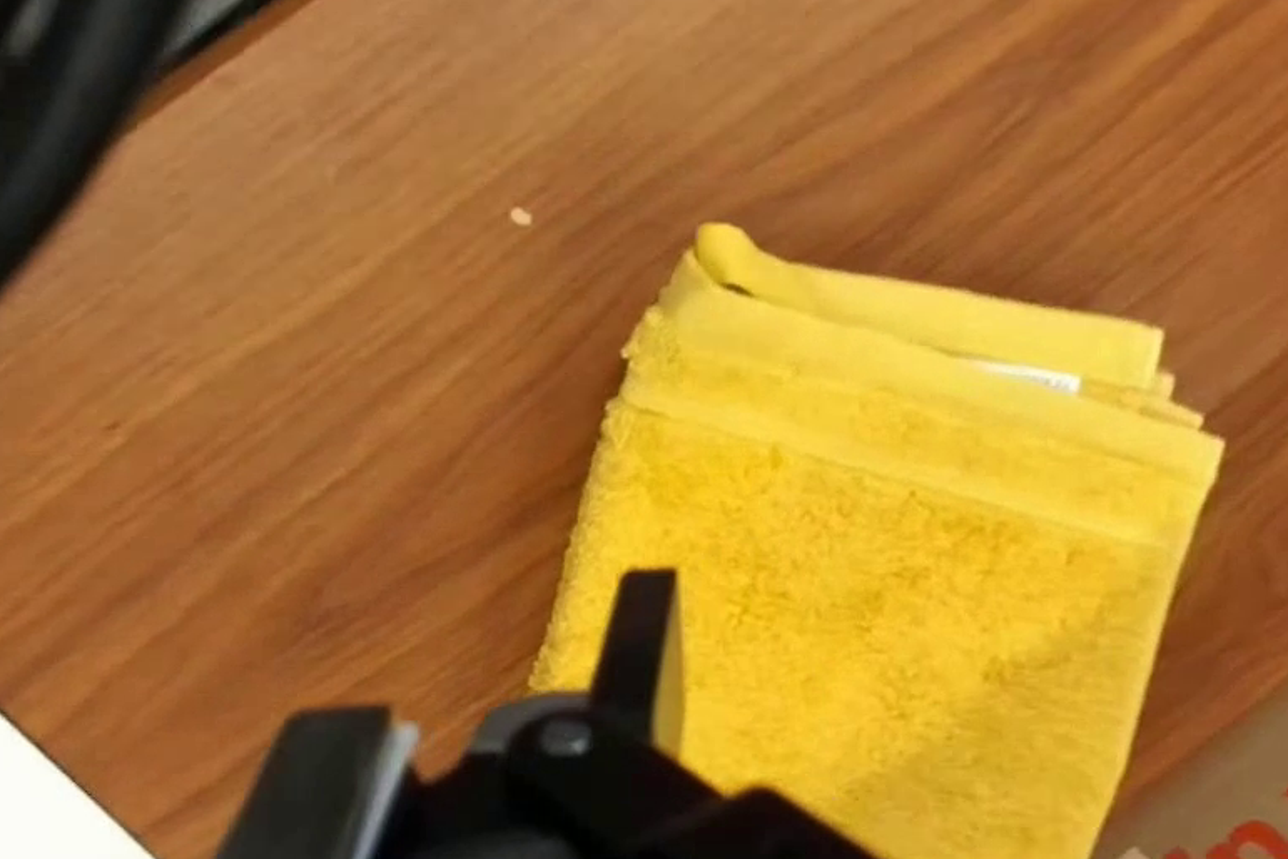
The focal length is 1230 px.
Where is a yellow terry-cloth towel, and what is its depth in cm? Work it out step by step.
Position in the image: (887, 585)
Endpoints: (592, 463), (1159, 640)
Span in pixels = sqrt((1159 - 592)^2 + (640 - 463)^2) = 594 px
True span ≈ 17.8 cm
Depth = focal length * true span / span in pixels = 1230 * 17.8 / 594 = 36.9 cm
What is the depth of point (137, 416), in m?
0.320
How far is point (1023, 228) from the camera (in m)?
0.362
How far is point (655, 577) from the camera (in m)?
0.151
